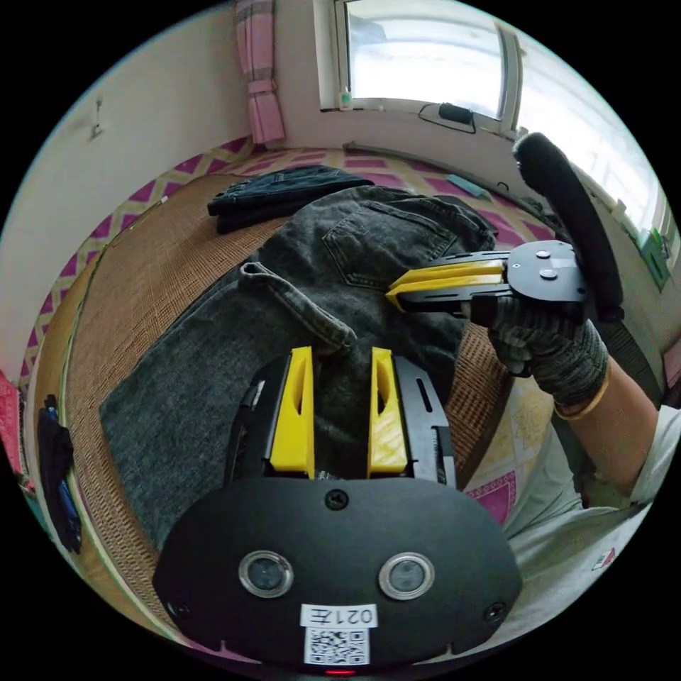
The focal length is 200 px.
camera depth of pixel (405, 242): 24.6 centimetres
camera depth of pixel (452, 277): 16.0 centimetres
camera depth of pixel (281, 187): 34.4 centimetres
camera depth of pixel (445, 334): 20.1 centimetres
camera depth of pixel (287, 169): 42.7 centimetres
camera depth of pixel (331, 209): 28.8 centimetres
